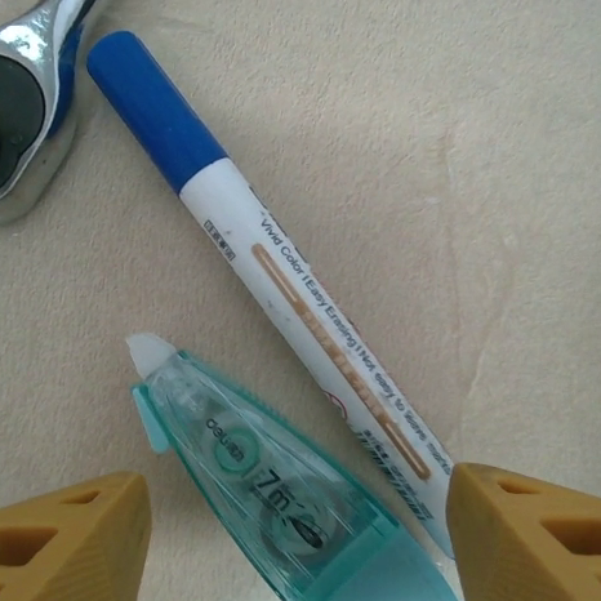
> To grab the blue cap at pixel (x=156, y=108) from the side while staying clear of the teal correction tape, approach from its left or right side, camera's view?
left
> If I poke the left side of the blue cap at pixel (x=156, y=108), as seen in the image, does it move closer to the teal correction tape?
yes
